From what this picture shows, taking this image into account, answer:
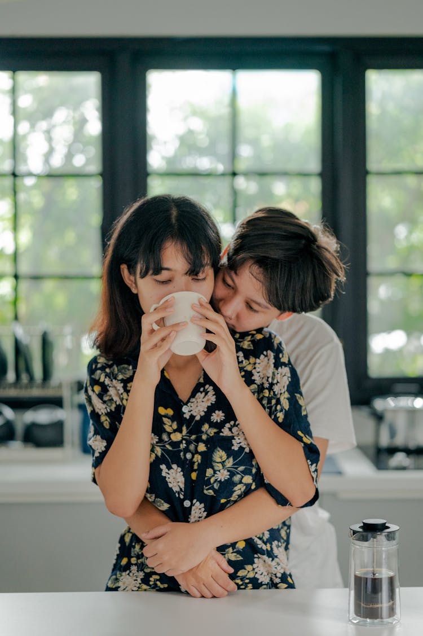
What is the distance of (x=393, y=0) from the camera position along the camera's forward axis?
294 centimetres

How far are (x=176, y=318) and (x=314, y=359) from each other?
1.81 ft

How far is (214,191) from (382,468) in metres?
1.35

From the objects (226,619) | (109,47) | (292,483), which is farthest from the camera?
(109,47)

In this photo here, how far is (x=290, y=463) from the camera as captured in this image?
1291mm

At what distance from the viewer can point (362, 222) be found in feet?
10.0

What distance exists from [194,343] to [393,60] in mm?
2248

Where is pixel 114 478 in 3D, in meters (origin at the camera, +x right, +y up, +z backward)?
(-0.18, -0.29, -1.31)

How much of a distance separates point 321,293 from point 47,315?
6.23ft

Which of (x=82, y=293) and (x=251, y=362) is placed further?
(x=82, y=293)

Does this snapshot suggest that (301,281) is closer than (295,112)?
Yes

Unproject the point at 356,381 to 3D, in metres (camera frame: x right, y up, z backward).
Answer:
(0.62, -0.27, -3.07)

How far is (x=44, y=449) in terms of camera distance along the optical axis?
8.93 feet

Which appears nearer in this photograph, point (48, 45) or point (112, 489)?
point (112, 489)

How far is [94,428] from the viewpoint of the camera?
1418 millimetres

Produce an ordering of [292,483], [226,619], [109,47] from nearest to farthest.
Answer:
[226,619]
[292,483]
[109,47]

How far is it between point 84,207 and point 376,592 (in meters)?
2.35

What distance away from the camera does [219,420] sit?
4.55 feet

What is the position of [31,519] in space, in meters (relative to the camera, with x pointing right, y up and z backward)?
(-0.63, -0.70, -2.51)

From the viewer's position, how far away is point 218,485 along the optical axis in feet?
4.41

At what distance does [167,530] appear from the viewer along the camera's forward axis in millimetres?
1311

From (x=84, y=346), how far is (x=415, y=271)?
1461mm

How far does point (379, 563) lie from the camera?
1.10 meters
